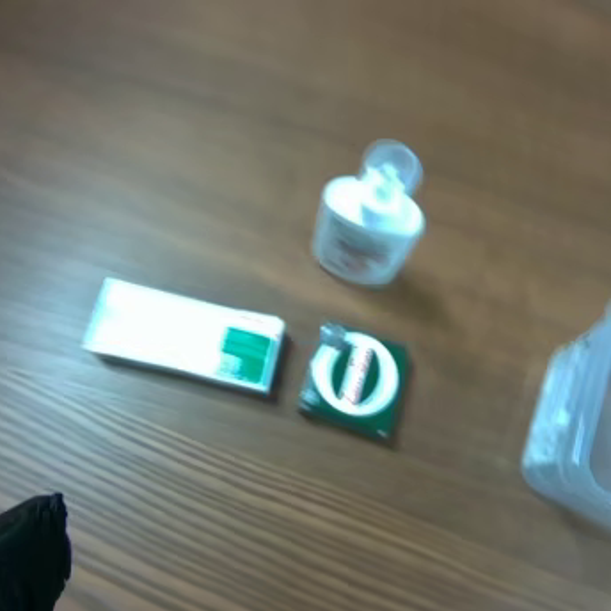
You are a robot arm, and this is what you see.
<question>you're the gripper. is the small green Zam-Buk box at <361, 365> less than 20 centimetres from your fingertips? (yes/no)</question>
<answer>no</answer>
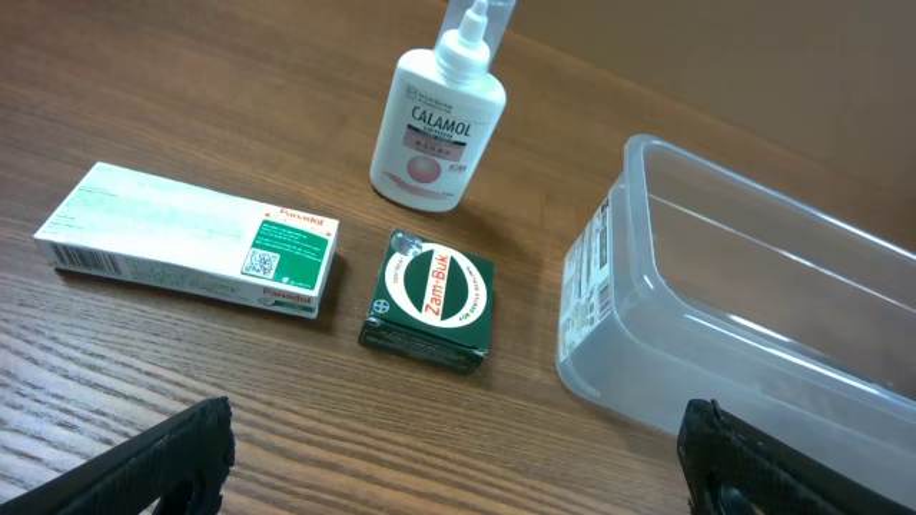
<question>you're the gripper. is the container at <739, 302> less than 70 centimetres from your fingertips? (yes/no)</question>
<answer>yes</answer>
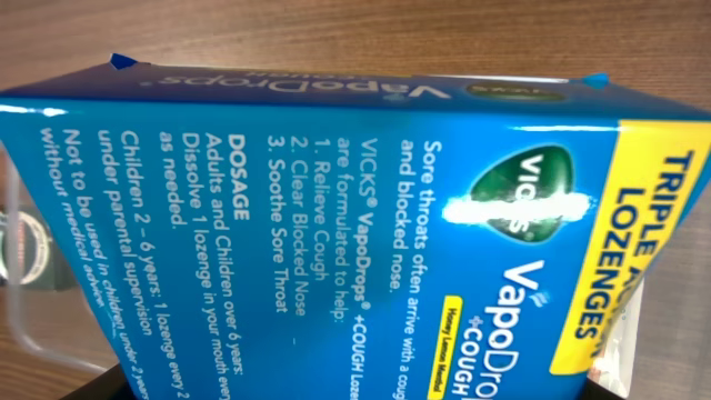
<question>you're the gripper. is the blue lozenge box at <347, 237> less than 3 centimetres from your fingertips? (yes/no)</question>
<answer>no</answer>
